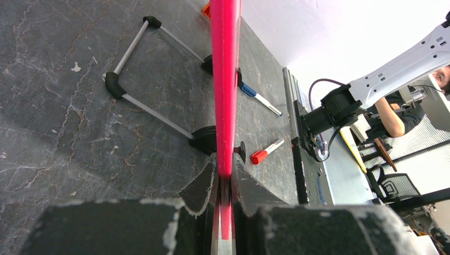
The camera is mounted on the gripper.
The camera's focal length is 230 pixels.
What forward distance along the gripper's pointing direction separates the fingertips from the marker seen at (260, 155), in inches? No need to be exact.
~4 inches
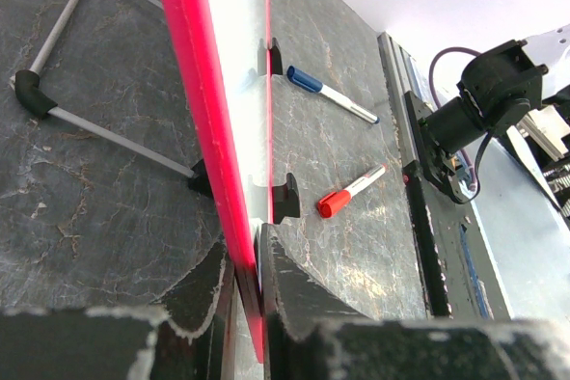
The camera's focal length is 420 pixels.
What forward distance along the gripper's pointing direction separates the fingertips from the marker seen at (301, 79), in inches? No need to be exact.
~10 inches
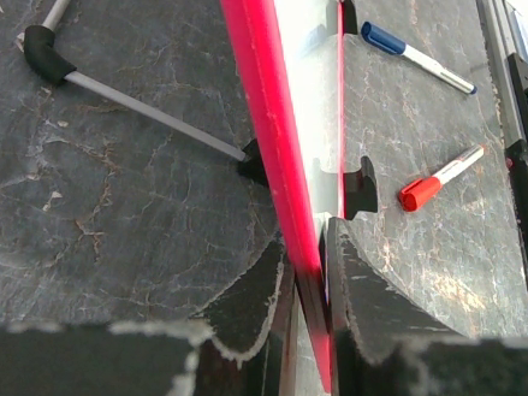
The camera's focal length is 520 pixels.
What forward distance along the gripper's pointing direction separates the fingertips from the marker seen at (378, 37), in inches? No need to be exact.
~10 inches
